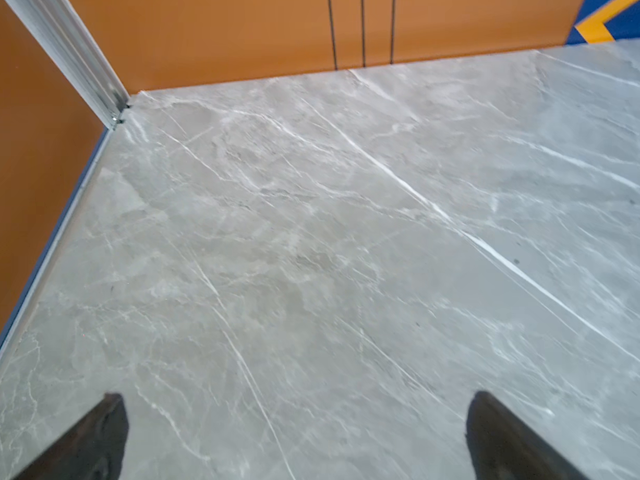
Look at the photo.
**Question:** Need the farther of point (338, 430) and point (328, 266) from the camera.
**Answer:** point (328, 266)

**Question:** Does point (355, 455) or point (590, 200) sit farther from the camera?
**Answer:** point (590, 200)

**Question:** Depth to point (216, 0), please. Measure in cm. Just the number.
**Answer:** 39.3

**Question:** What's the camera depth reading for point (568, 171) (cm)? Just the number.
**Answer:** 32.5

**Question:** Find the distance between point (231, 358) and the camera. Measure in cm. Just the number.
**Answer:** 28.6

**Question:** Let me check the distance from point (355, 455) to point (231, 358). Measure in cm. Just the number.
**Answer:** 11.2

**Question:** Calculate the distance from point (328, 266) to point (568, 171). Measure in cm. Just the number.
**Answer:** 23.0

